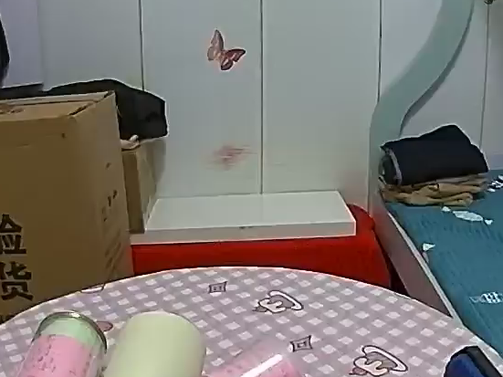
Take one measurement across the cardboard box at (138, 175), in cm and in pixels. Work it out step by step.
Real span ≈ 24.5 cm
Opposite edges: (135, 144), (144, 226)
Apparent span = √((144 - 135)² + (226 - 144)²) = 82 px
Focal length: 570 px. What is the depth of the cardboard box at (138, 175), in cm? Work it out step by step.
Distance = focal length · real span / apparent span = 570 · 24.5 / 82 = 170.3 cm
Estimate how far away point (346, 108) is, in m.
1.856
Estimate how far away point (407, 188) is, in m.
1.651
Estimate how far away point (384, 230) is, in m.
1.719
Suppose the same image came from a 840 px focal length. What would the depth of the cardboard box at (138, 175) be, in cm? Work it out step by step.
Distance = focal length · real span / apparent span = 840 · 24.5 / 82 = 251.0 cm
